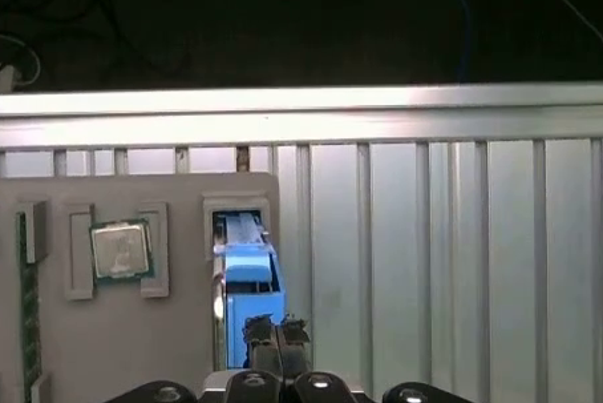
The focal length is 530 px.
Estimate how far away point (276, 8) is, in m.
1.153
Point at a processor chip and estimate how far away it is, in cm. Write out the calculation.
Pixel: (120, 242)
Edge pixels: (118, 223), (124, 280)
Span in pixels = √((124 - 118)² + (280 - 223)²) = 57 px
Actual span ≈ 3.5 cm
Depth = focal length × actual span / span in pixels = 530 × 3.5 / 57 = 32.5 cm
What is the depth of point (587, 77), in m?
1.185
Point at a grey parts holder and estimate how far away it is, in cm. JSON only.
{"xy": [55, 339], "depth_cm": 33.2}
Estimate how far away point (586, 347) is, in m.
0.350
